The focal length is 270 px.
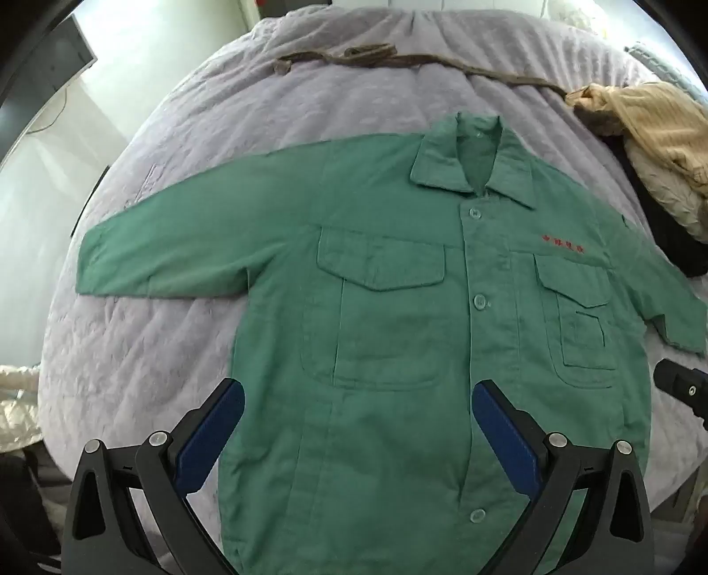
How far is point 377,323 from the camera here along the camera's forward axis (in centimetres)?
25.0

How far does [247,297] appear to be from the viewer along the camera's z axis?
0.274 m

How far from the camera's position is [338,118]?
378 mm

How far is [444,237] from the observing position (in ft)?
0.914

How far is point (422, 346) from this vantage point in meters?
0.238

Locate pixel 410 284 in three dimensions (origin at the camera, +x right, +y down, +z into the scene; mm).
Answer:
(55, -14, 261)

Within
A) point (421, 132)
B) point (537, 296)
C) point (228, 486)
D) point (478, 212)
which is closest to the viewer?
point (228, 486)

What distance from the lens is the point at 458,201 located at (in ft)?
0.970

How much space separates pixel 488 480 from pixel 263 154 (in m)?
0.490

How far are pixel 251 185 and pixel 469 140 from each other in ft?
1.051

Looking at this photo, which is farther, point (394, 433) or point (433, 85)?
point (433, 85)

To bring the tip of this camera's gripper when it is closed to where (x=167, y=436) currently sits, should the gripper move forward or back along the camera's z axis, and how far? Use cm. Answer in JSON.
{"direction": "back", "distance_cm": 6.7}

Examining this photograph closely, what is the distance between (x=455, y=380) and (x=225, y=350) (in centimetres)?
22.5

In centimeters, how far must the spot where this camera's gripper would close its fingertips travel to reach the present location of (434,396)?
12.3

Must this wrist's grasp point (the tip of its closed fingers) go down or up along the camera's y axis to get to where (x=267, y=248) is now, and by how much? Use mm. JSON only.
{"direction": "up", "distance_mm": 90}

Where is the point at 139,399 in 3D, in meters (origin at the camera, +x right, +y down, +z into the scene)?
(-0.267, 0.126, 0.241)

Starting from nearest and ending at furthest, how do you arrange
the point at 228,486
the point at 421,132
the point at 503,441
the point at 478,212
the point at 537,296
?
1. the point at 503,441
2. the point at 228,486
3. the point at 537,296
4. the point at 478,212
5. the point at 421,132

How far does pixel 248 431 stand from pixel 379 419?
0.121m

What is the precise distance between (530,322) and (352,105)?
1.450 feet

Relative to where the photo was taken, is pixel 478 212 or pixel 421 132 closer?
pixel 478 212

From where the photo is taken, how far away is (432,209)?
29.3 centimetres

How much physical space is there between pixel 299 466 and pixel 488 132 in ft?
1.596

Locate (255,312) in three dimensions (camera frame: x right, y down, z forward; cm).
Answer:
(-9.9, 1.4, 26.0)

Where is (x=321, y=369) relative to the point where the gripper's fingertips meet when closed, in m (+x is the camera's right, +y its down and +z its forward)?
(-0.029, 0.029, 0.106)

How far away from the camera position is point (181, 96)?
0.553 m

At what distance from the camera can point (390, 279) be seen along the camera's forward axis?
0.264 meters

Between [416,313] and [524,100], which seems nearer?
[416,313]
